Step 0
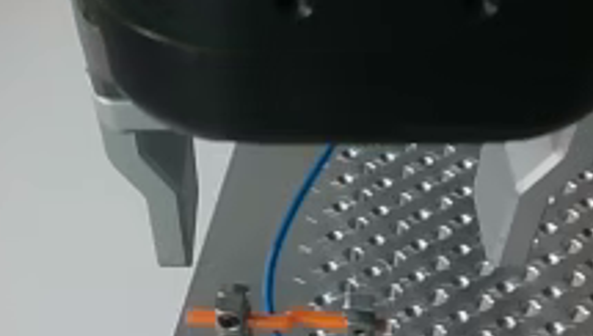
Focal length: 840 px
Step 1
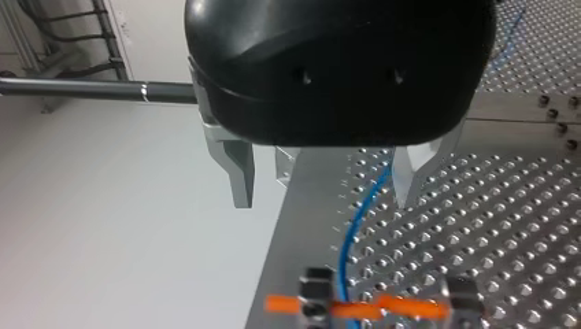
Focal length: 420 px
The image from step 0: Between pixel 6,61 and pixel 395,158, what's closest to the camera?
Pixel 395,158 is nearer the lens.
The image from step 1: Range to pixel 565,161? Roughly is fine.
Roughly 0.4 metres.
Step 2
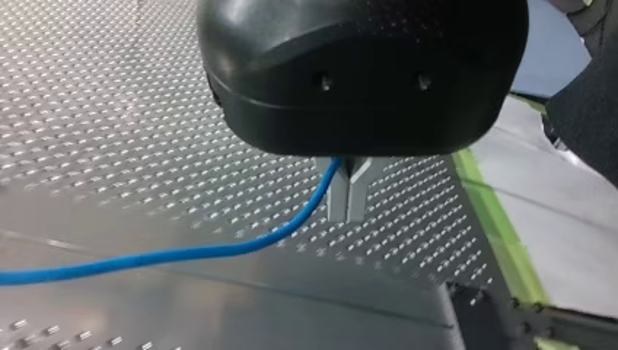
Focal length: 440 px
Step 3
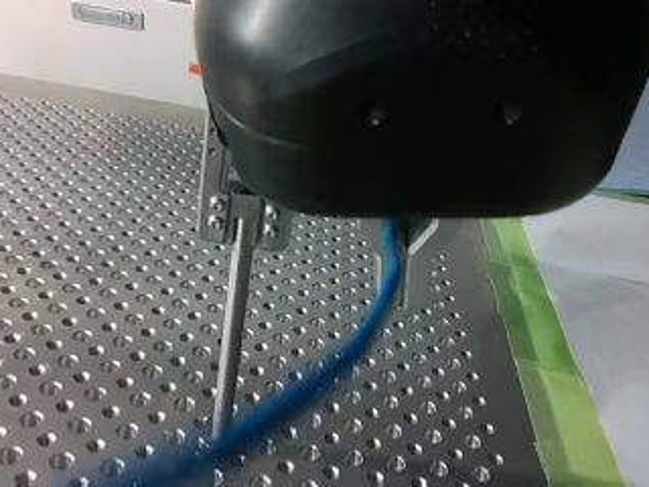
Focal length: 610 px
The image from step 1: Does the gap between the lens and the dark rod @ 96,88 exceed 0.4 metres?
yes
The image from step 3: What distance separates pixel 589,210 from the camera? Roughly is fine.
Approximately 0.6 metres.
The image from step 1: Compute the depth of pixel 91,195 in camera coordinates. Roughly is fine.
1.5 metres, roughly.
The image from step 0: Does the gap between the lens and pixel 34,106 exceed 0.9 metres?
yes
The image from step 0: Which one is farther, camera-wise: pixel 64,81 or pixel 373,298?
Pixel 64,81 lies farther out.
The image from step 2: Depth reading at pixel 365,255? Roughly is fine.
The camera is 0.4 metres from pixel 365,255.
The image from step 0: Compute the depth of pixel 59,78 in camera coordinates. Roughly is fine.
I'd say 1.6 metres.
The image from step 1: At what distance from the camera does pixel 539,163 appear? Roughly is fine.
I'd say 0.4 metres.
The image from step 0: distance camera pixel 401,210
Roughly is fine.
It's about 0.4 metres away.
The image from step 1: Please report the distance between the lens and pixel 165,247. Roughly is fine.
Roughly 1.3 metres from the viewpoint.
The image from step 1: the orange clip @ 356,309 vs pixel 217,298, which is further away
Pixel 217,298 is further.
